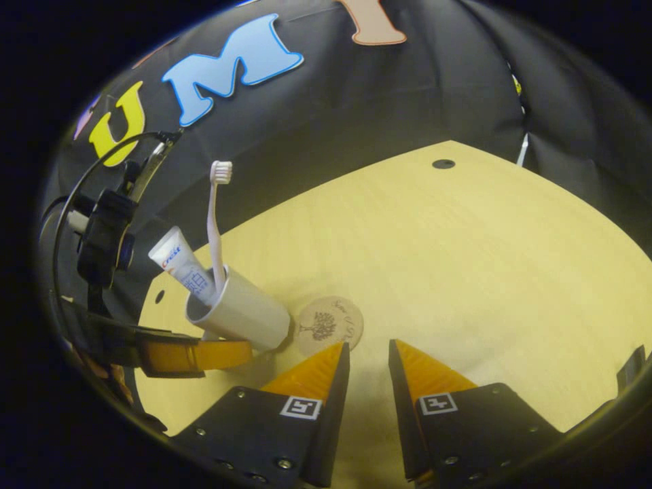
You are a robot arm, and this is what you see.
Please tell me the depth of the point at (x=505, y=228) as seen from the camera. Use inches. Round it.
9 inches

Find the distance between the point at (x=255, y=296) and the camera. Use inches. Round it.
8 inches

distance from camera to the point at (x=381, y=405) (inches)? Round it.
6 inches

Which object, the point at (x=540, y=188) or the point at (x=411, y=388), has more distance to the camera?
The point at (x=540, y=188)

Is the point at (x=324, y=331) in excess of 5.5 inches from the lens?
Yes

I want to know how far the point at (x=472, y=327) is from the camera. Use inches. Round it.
7 inches

